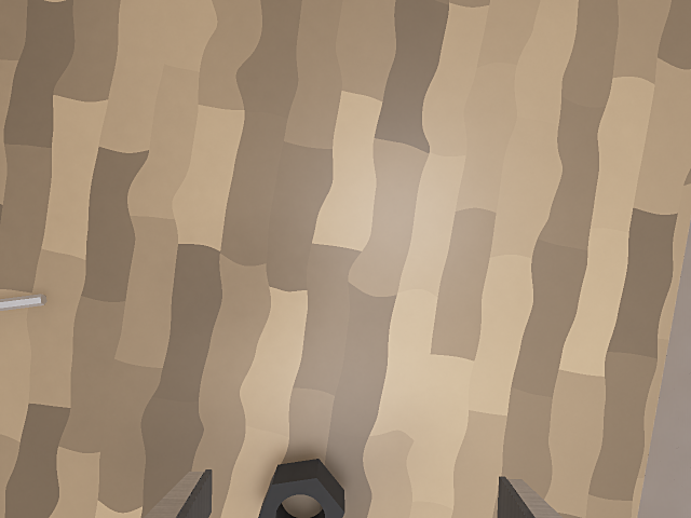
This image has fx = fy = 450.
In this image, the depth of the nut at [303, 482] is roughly 8.8 inches.
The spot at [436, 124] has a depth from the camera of 9.3 inches.
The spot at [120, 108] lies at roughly 9.3 inches from the camera.
